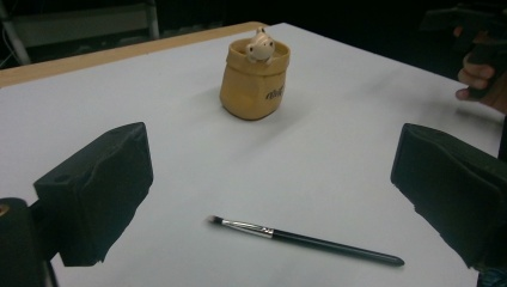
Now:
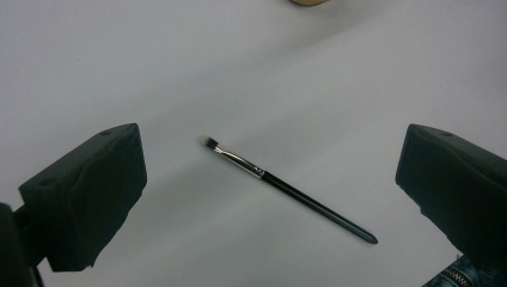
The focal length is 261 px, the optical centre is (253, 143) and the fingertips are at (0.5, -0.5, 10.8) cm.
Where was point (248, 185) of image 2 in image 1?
[263, 246]
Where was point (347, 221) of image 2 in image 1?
[369, 251]
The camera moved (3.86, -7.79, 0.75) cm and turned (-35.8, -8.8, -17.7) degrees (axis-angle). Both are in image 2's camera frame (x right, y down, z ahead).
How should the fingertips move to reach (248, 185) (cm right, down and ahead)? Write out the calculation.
Same point in image 1: (263, 246)
Lens distortion: small
Corrected for the turn = (263, 246) rotated by (35.8, 8.8, 17.7) degrees = (297, 84)
Parallax in y = 84 − 185 = -101 px
Pixels from centre = 84 − 143 = -59 px
Depth = (focal length × move down − pixels from centre × move ahead) ÷ parallax = (261 × (-7.79) − (-59) × 0.75) ÷ (-101) = (-2033.19 − (-44.25)) ÷ (-101) = -1988.94 ÷ (-101) = 19.7 cm
Right of the camera = (x − centre x) × depth ÷ focal length = (248 − 253) × 19.7 ÷ 261 = -0.4 cm
Down from the camera = (y − centre y) × depth ÷ focal length = (185 − 143) × 19.7 ÷ 261 = 3.2 cm
From the fingertips = (right, down, depth) − fingertips = (-0.4, 3.2, 19.7) − (0.5, -0.5, 10.8) = (-0.9, 3.7, 8.9) cm
Is that point where the fingertips would close? no
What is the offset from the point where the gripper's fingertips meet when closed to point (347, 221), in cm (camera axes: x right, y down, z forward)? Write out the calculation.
Same point in image 1: (369, 251)
Lens distortion: small
Corrected for the turn = (369, 251) rotated by (35.8, 8.8, 17.7) degrees = (394, 121)
Parallax in y = 121 − 221 = -100 px
Pixels from centre = 121 − 143 = -22 px
Depth = (focal length × move down − pixels from centre × move ahead) ÷ parallax = (261 × (-7.79) − (-22) × 0.75) ÷ (-100) = (-2033.19 − (-16.5)) ÷ (-100) = -2016.69 ÷ (-100) = 20.2 cm
Right of the camera = (x − centre x) × depth ÷ focal length = (347 − 253) × 20.2 ÷ 261 = 7.3 cm
Down from the camera = (y − centre y) × depth ÷ focal length = (221 − 143) × 20.2 ÷ 261 = 6.0 cm
From the fingertips = (right, down, depth) − fingertips = (7.3, 6.0, 20.2) − (0.5, -0.5, 10.8) = (6.8, 6.5, 9.4) cm
Is that point where the fingertips would close? no
